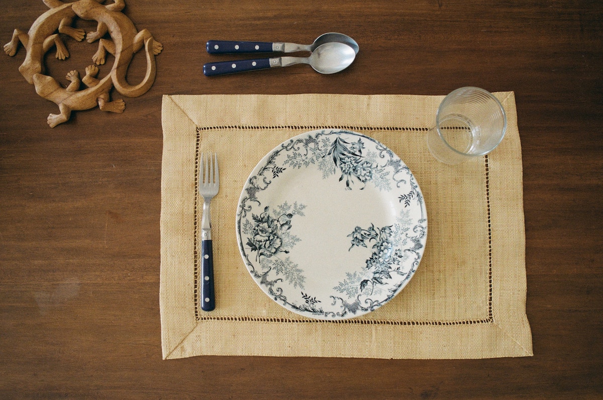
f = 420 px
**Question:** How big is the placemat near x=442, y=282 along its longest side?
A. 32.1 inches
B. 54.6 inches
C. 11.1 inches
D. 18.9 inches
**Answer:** D

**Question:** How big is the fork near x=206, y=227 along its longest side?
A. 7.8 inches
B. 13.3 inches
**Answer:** A

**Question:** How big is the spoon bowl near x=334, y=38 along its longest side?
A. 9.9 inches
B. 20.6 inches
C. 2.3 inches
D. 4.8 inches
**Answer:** C

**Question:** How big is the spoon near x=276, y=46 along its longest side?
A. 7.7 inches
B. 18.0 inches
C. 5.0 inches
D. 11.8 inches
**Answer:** A

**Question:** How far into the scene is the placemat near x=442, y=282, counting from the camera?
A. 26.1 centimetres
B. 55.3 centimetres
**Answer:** B

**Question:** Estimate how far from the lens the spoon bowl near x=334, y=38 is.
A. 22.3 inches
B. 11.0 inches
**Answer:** A

